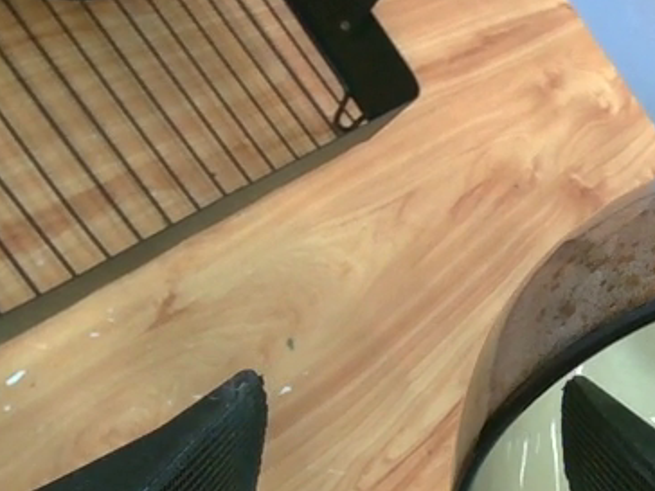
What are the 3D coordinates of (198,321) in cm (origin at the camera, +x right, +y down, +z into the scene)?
(-6.2, 3.8, 39.0)

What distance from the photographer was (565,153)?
0.607 metres

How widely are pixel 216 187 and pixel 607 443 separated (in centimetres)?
34.1

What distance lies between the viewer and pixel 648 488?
8.7 cm

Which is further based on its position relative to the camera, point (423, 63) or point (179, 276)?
point (423, 63)

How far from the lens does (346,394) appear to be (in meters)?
0.413

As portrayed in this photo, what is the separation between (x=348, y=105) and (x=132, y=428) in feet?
0.808

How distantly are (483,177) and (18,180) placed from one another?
0.995 feet

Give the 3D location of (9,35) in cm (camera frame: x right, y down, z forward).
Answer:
(-15.4, -10.2, 40.5)

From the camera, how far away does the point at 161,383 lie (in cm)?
36.7

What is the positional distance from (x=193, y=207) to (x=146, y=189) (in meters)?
0.026

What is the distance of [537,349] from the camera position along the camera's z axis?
0.388ft

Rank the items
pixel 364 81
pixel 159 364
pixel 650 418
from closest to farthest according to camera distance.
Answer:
pixel 650 418, pixel 159 364, pixel 364 81

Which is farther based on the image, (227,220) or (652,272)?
(227,220)

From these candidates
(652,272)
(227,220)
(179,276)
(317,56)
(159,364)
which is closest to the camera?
(652,272)

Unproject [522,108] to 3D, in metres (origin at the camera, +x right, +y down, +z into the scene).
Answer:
(0.154, -0.107, 0.602)

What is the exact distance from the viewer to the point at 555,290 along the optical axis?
4.97 inches

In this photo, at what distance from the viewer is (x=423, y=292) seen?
1.549 ft

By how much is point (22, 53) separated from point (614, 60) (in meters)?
0.551

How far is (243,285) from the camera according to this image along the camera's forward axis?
41.0 cm

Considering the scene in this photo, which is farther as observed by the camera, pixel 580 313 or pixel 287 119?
pixel 287 119

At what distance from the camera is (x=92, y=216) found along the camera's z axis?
1.267 ft

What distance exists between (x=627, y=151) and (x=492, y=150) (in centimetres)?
17.1
